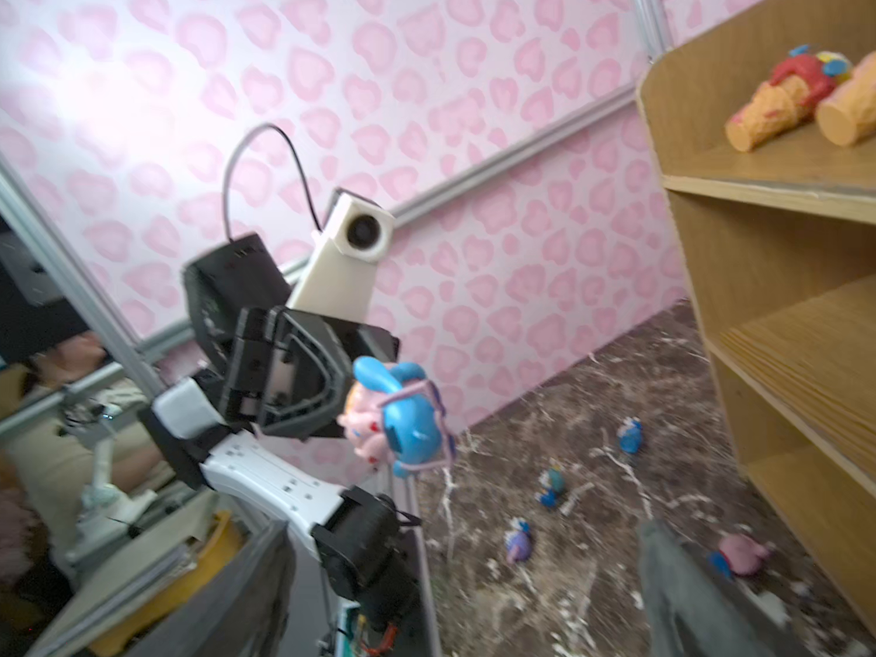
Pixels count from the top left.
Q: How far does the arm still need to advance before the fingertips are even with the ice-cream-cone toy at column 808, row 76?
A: 21.4cm
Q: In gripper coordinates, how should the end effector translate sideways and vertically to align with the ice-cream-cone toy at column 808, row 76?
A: Right 20.7cm; up 10.5cm
